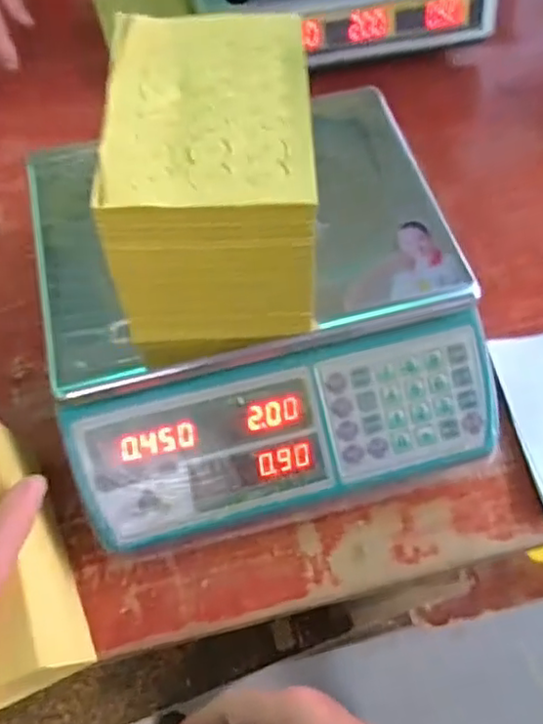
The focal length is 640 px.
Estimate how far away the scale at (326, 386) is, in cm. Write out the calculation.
Endpoints: (46, 362), (476, 279)
Real size: about 33.9 cm
Size in the image = sqrt((476 - 46)^2 + (362 - 279)^2) = 438 px
Distance from the camera = focal length * real size / size in the image = 640 * 33.9 / 438 = 49.5 cm
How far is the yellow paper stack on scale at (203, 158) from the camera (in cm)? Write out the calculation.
Endpoints: (209, 14), (207, 341)
Real size: about 21.0 cm
Size in the image = sqrt((209 - 207)^2 + (341 - 14)^2) = 327 px
Distance from the camera = focal length * real size / size in the image = 640 * 21.0 / 327 = 41.1 cm
